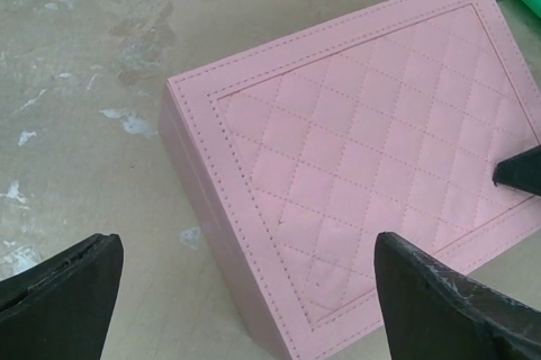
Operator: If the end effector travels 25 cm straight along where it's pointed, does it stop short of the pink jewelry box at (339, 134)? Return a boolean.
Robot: False
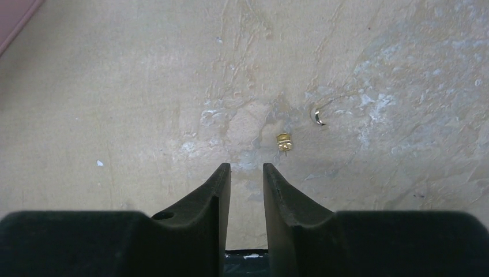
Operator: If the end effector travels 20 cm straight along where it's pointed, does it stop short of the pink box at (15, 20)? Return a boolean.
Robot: False
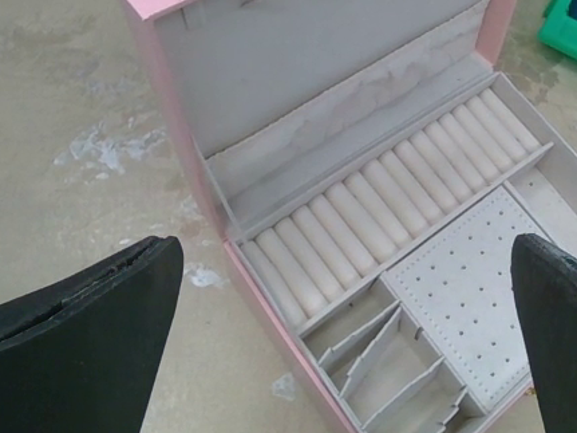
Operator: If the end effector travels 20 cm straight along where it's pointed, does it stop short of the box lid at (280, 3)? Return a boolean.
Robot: False
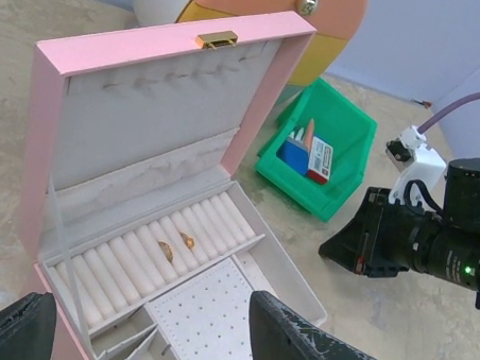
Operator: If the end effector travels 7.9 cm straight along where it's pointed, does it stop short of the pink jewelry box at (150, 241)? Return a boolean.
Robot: True
